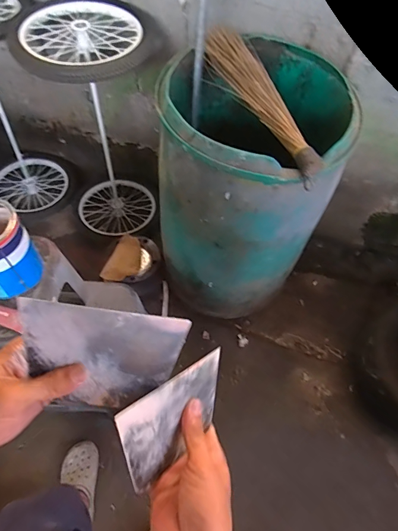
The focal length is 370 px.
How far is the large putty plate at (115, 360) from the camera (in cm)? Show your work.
Endpoints: (17, 302), (191, 326)
Physical size ≈ 16.1 cm
Size in the image = √((191 - 17)² + (326 - 302)²) = 176 px
Depth = focal length · physical size / size in the image = 370 · 16.1 / 176 = 33.8 cm
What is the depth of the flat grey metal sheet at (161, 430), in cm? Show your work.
Endpoints: (220, 350), (122, 451)
Physical size ≈ 14.3 cm
Size in the image = √((220 - 122)² + (451 - 350)²) = 141 px
Depth = focal length · physical size / size in the image = 370 · 14.3 / 141 = 37.5 cm
